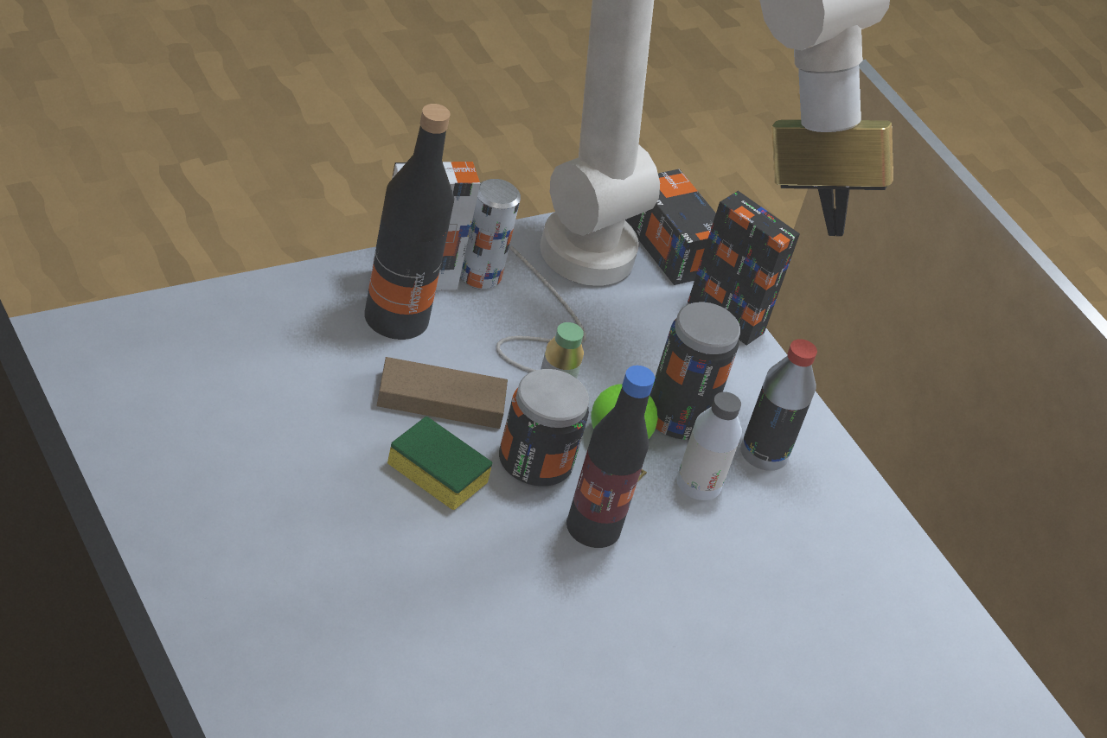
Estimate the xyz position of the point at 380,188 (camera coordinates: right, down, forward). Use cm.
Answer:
(-31.2, -32.4, 379.1)

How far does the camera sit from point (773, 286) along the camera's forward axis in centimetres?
248.3

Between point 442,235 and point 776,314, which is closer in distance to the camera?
point 442,235

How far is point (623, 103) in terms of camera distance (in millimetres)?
2420

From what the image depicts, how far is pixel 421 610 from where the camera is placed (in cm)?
214.6

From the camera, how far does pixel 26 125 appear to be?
3728 mm

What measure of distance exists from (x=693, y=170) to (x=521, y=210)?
15.10 inches

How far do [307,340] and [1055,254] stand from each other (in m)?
2.067

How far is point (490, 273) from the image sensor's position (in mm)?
2494

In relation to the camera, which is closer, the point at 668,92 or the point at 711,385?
the point at 711,385

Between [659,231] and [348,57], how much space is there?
1615mm

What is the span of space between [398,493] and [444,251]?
339mm

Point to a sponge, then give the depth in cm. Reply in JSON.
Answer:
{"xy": [439, 462], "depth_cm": 225.2}

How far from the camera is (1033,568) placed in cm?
262.7

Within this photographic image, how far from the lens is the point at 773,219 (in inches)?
96.66

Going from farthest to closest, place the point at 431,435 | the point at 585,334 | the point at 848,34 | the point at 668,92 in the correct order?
the point at 668,92
the point at 585,334
the point at 431,435
the point at 848,34

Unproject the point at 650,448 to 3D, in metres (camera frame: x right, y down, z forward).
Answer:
(0.110, 0.090, 2.377)

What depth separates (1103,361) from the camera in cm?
243.9
